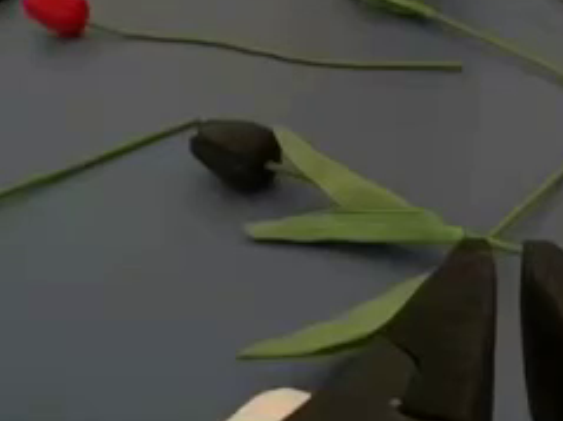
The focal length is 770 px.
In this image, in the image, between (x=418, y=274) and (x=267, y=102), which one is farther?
(x=267, y=102)

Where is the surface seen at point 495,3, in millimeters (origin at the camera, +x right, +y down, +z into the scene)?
(177, -173, 606)

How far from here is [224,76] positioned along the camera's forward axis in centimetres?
52.5

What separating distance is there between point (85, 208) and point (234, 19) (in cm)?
26.0

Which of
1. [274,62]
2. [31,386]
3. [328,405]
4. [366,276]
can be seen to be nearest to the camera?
[328,405]

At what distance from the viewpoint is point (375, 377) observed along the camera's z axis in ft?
0.222

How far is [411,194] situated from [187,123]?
0.497ft

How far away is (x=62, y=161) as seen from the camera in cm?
44.8

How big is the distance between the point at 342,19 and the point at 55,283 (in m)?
0.330

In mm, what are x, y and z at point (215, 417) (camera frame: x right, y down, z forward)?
(-21, 72, 284)

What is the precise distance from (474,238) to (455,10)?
31.8cm

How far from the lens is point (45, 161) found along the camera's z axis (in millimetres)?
450

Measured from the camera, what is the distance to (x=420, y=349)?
0.236ft

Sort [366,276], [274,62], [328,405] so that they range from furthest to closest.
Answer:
[274,62], [366,276], [328,405]

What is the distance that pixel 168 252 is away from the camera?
1.202ft

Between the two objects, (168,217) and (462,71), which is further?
(462,71)

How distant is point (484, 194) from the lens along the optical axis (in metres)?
0.379

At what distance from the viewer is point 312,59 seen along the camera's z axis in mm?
533

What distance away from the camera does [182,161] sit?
1.430 ft

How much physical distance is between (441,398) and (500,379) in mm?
231

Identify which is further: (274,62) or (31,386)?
(274,62)

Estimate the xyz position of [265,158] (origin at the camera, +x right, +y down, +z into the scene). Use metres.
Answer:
(-0.007, -0.026, 0.392)

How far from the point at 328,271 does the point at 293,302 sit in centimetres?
2.3
